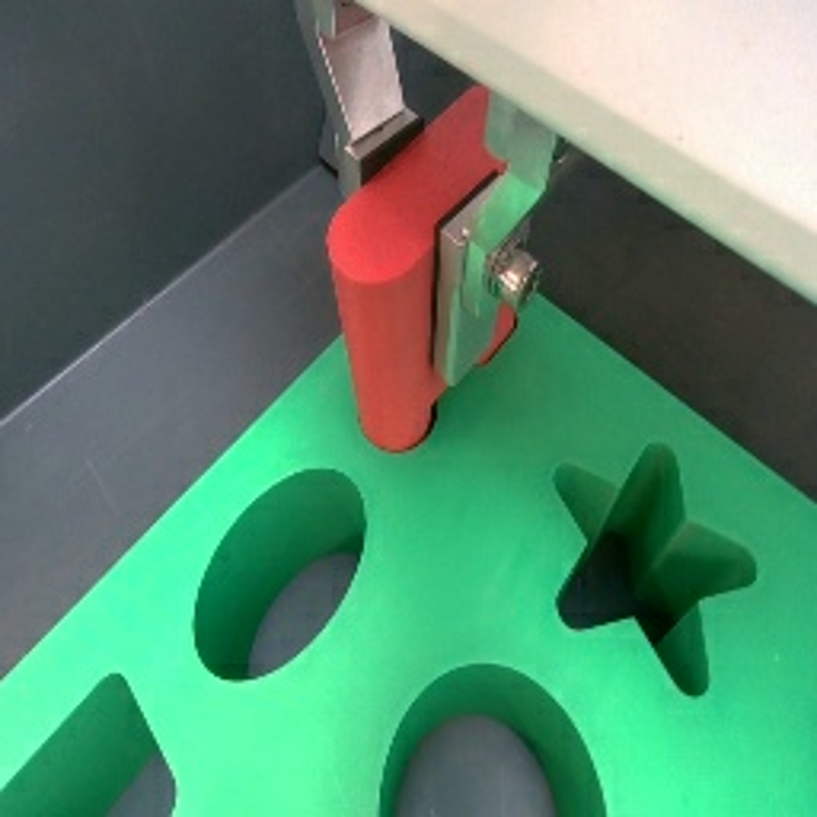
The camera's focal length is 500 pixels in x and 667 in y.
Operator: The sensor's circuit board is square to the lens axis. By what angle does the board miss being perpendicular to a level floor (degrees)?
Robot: Around 55 deg.
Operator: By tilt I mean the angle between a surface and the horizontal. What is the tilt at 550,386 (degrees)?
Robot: Around 1 deg.
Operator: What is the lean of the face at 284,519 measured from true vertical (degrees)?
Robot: Around 5 deg.
